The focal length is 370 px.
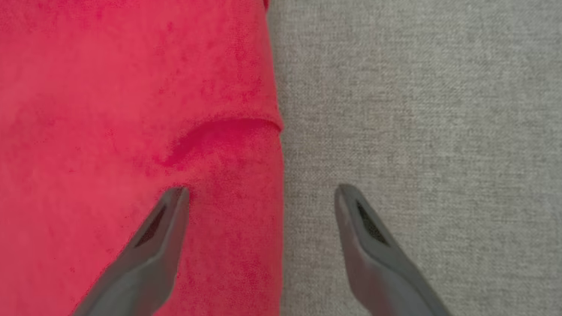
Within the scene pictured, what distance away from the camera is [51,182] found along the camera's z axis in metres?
0.116

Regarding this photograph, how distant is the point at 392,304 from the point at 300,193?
6.4 cm

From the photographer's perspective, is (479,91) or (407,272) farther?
(479,91)

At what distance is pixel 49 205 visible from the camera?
0.381 ft

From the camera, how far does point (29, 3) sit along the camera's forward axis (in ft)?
0.395

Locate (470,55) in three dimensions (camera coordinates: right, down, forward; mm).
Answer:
(63, -34, 125)

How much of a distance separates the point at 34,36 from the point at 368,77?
0.367 ft

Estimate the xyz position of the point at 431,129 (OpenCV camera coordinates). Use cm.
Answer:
(5.0, -0.9, 12.4)

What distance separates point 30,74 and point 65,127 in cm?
2.2

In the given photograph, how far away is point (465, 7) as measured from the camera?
0.420ft

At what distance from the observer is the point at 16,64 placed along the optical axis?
0.120 m

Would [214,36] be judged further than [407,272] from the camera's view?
Yes

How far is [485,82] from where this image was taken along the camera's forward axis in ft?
0.402

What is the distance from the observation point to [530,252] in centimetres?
11.3

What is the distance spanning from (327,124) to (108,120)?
2.82 inches

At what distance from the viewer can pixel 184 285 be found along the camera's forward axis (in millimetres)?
111

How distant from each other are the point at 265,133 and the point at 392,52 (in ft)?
0.175

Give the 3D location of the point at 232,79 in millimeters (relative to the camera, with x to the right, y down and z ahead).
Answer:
(-15, -24, 113)

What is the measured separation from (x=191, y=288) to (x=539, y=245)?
109 millimetres

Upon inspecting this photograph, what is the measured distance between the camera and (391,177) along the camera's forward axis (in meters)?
0.124

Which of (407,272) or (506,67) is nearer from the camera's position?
(407,272)
